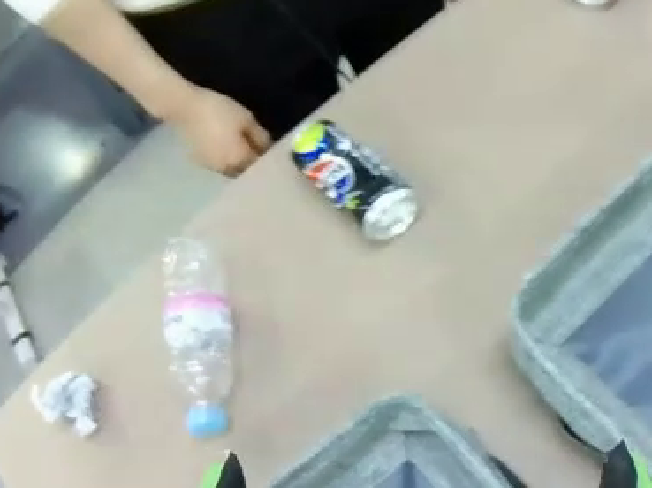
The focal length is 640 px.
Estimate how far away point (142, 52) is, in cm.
57.1
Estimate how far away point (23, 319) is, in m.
1.759
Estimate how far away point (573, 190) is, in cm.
50.0
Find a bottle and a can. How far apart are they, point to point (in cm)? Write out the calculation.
Bottle: pixel (197, 306), depth ≈ 49.3 cm
Can: pixel (341, 168), depth ≈ 50.6 cm
Difference in the image plane ≈ 15.9 cm
Depth difference = 50.6 - 49.3 = 1.3 cm
Distance = √(difference in the image plane² + depth difference²) = √(15.9² + 1.3²) = 16.0 cm
